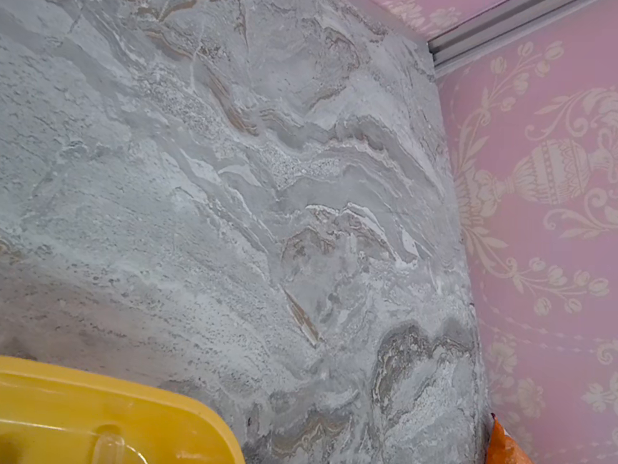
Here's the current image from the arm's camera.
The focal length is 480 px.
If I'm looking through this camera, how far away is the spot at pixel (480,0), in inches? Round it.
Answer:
25in
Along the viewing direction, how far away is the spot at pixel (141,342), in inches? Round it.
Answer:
11in
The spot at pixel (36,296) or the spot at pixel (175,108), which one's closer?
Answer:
the spot at pixel (36,296)
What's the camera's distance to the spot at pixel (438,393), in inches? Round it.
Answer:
20in
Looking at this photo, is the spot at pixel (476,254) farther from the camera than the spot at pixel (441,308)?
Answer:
yes
